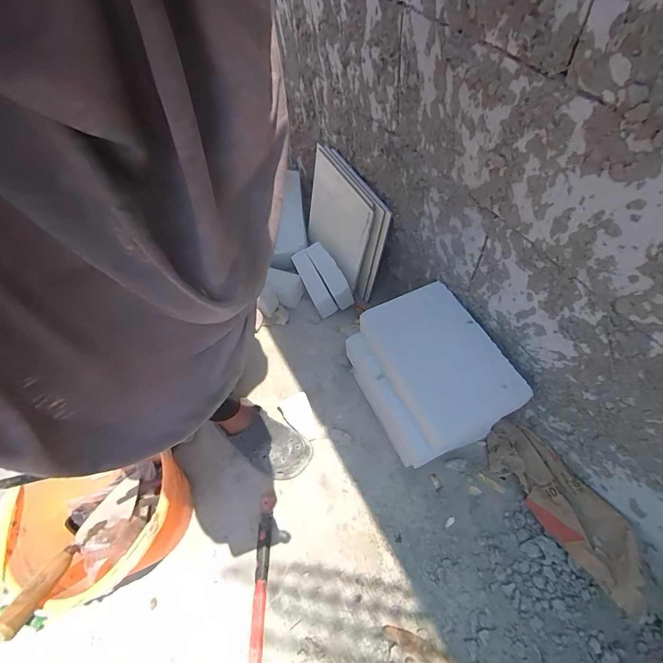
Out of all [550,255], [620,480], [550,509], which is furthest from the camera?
[550,509]

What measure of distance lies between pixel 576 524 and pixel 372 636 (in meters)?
0.409

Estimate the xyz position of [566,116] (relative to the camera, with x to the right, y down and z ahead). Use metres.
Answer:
(0.256, -0.234, 0.408)

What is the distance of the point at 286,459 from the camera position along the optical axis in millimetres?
794

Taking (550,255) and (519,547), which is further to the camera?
(519,547)

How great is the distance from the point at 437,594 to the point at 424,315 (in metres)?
0.527

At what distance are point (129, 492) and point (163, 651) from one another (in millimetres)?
285

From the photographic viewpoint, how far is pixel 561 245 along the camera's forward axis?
49.8 cm

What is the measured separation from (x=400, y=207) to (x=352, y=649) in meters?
0.849

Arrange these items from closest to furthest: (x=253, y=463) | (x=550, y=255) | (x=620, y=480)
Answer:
(x=550, y=255), (x=620, y=480), (x=253, y=463)

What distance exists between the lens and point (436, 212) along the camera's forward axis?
2.332 feet

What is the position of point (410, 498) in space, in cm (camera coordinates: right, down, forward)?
(16.5, 34.8, 77.8)

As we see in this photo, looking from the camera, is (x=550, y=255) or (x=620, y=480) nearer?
(x=550, y=255)

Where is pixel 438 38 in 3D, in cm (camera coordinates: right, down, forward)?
(14.5, -39.7, 50.6)

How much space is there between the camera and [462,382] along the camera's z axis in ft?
2.319

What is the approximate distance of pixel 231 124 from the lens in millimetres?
146

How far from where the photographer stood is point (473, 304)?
745mm

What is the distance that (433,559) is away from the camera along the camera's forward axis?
0.714m

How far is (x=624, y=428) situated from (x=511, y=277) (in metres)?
0.277

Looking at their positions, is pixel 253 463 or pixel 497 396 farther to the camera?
pixel 253 463

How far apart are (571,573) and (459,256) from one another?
0.606m

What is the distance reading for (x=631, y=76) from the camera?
0.336 metres

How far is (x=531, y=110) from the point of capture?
0.437 metres
